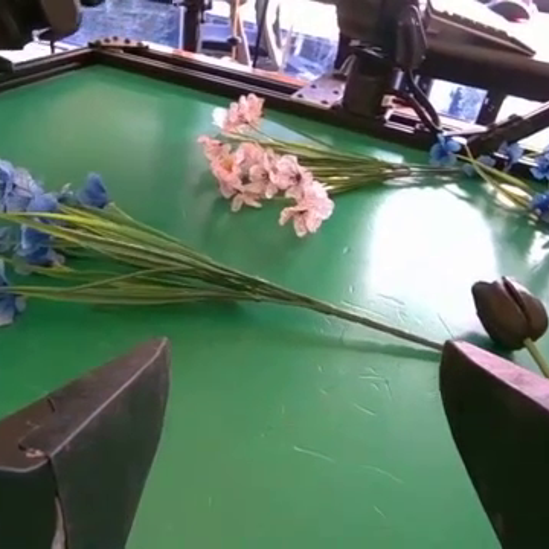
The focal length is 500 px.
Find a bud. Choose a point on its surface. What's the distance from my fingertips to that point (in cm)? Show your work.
Where the fingertips would meet: pixel (295, 365), depth ≈ 11.0 cm
Bud: pixel (511, 311), depth ≈ 28.7 cm
Ahead = object depth − fingertip depth = 28.7 − 11.0 = 17.7 cm
Right of the fingertips ≈ 14.3 cm
Down from the fingertips ≈ 0.0 cm
Straight-line distance = √(ahead² + right² + down²) = √(17.7² + 14.3² + 0.0²) = 22.8 cm
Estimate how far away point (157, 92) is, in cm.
59.5
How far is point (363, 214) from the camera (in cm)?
41.5
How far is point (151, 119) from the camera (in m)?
0.517
